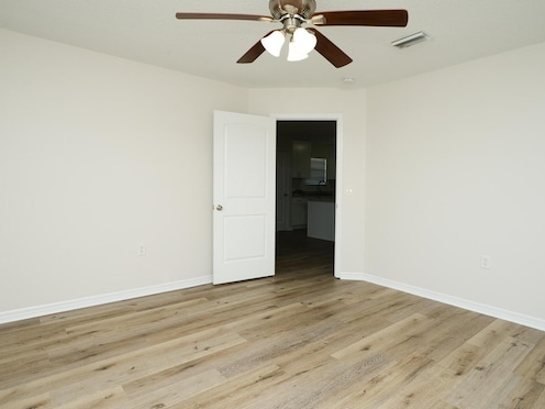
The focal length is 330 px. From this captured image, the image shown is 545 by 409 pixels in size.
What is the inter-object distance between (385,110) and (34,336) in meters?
4.05

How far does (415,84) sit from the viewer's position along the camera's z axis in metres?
3.56

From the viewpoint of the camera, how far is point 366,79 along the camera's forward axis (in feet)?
12.3

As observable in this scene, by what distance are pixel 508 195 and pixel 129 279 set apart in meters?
3.79

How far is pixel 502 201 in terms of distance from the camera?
291 centimetres

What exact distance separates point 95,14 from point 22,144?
4.25ft

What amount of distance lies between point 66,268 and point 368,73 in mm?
3609

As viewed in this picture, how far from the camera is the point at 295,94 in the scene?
13.7ft

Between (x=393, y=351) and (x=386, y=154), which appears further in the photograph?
(x=386, y=154)

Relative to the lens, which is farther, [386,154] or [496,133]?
[386,154]

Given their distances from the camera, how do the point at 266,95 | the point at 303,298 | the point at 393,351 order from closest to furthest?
the point at 393,351
the point at 303,298
the point at 266,95

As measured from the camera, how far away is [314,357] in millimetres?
2313

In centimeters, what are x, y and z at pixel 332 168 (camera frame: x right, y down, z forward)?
(164, -97, 884)

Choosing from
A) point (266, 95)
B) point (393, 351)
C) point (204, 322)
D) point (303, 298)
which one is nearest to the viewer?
point (393, 351)

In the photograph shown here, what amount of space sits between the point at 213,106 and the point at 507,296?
3680 millimetres

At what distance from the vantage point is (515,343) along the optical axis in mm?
2459

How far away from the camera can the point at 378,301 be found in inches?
134

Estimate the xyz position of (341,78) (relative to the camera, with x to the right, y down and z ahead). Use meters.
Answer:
(0.80, -1.45, 3.71)

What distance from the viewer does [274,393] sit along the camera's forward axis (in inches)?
76.3

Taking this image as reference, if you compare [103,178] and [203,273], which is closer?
[103,178]

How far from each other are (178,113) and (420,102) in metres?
2.71

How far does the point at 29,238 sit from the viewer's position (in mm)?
3020

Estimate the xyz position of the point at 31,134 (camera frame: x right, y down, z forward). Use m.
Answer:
(-2.09, -0.61, 2.99)
